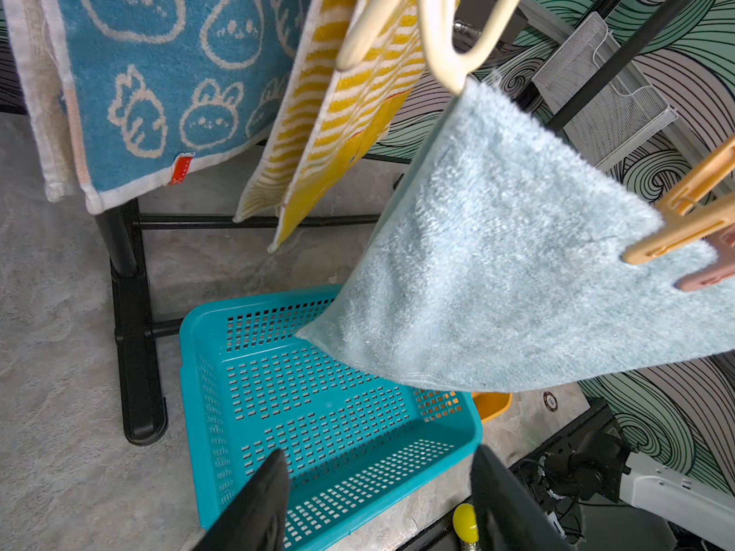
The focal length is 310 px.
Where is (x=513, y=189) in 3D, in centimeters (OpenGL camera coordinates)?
(6.0, 3.3, -12.5)

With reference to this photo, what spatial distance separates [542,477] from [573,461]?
0.067m

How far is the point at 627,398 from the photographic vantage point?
0.723 m

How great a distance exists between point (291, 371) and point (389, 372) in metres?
0.234

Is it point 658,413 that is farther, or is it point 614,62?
point 658,413

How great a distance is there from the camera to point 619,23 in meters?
0.642

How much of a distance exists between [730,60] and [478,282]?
77.5 cm

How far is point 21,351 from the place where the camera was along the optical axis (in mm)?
357

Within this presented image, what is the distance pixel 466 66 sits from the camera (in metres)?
0.100

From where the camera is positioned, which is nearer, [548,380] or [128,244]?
[548,380]

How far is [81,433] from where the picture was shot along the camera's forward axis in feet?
1.135

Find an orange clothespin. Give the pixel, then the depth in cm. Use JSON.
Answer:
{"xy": [708, 210], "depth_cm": 12.4}

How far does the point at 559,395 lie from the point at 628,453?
22.8 centimetres

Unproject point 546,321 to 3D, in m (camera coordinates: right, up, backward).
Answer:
(0.119, -0.029, -0.199)

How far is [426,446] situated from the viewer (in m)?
0.433

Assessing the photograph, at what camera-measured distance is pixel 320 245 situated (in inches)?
23.29

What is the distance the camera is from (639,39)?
38.9 centimetres

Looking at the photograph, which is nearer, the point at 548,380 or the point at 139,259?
the point at 548,380

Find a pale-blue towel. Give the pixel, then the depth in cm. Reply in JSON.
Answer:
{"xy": [494, 267], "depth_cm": 16.6}
